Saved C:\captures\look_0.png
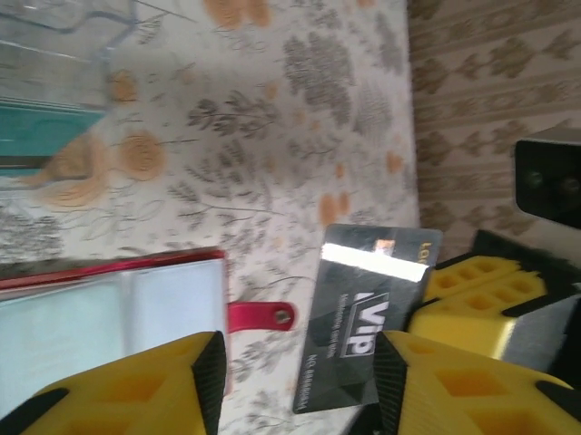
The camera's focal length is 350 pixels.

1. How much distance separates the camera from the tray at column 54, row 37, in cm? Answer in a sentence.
The tray at column 54, row 37 is at a depth of 16.7 cm.
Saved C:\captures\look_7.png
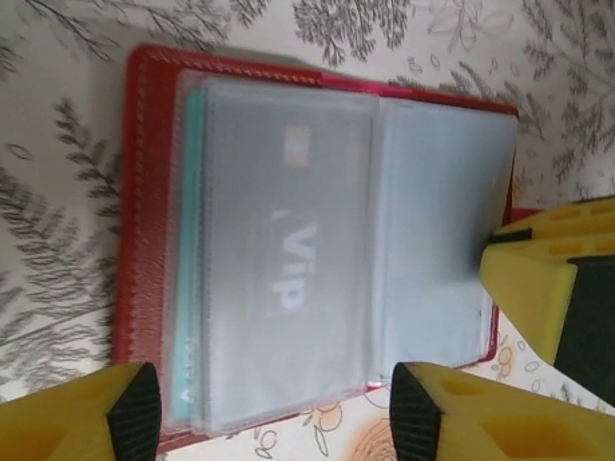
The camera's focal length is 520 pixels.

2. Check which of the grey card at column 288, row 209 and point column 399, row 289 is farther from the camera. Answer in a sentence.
Of the grey card at column 288, row 209 and point column 399, row 289, the one with the larger depth is point column 399, row 289.
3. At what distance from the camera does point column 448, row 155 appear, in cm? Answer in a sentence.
Along the camera's viewing axis, point column 448, row 155 is 18.5 cm out.
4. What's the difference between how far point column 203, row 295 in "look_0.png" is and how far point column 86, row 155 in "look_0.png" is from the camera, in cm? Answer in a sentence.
Seen from the camera, point column 203, row 295 in "look_0.png" lies further off than point column 86, row 155 in "look_0.png" by about 5.0 cm.
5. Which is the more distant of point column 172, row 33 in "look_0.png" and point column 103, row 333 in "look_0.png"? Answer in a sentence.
Comparing point column 172, row 33 in "look_0.png" with point column 103, row 333 in "look_0.png", the object at greater depth is point column 172, row 33 in "look_0.png".
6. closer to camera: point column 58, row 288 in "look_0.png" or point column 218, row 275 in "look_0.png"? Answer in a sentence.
When point column 58, row 288 in "look_0.png" and point column 218, row 275 in "look_0.png" are compared by distance to the camera, the closer is point column 58, row 288 in "look_0.png".
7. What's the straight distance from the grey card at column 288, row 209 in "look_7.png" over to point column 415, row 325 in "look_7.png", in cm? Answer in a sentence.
The grey card at column 288, row 209 in "look_7.png" and point column 415, row 325 in "look_7.png" are 7.1 cm apart.
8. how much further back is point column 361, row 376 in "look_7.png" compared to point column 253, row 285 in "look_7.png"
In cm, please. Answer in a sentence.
Seen from the camera, point column 361, row 376 in "look_7.png" lies further off than point column 253, row 285 in "look_7.png" by about 3.0 cm.
